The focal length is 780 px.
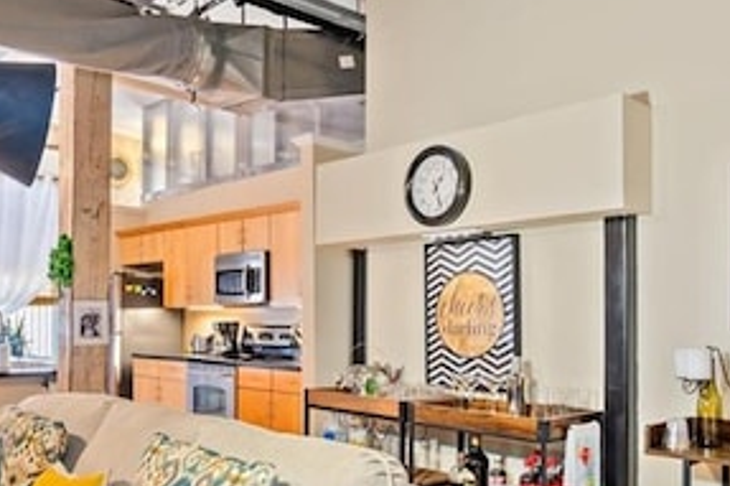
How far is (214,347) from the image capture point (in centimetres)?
652

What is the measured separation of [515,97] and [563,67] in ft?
0.89

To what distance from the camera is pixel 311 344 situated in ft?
14.2

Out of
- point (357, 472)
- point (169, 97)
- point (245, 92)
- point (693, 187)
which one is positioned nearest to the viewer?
point (357, 472)

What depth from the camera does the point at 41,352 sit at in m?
9.57

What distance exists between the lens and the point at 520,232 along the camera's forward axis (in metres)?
3.57

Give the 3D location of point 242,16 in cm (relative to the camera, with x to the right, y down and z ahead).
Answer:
(-86, -159, 589)

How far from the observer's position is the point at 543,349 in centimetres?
347

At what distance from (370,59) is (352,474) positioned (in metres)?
3.00

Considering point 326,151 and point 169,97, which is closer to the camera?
point 326,151

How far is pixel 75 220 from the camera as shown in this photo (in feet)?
16.9

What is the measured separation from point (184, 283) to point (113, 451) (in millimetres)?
3732

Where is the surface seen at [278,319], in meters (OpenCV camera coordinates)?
(-0.68, 0.63, 6.22)

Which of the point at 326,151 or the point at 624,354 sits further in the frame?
the point at 326,151

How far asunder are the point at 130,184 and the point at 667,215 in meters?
6.86

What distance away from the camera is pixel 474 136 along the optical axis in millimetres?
3574

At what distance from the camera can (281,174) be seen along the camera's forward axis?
514cm

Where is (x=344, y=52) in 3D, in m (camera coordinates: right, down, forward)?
(-0.12, -1.24, 5.40)

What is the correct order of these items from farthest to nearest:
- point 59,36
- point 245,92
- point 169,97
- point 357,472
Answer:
point 169,97
point 245,92
point 59,36
point 357,472

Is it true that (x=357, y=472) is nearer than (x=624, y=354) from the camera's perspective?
Yes

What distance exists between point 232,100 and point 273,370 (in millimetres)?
1761

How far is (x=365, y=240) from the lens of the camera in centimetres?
416

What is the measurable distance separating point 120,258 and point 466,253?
4.35 meters
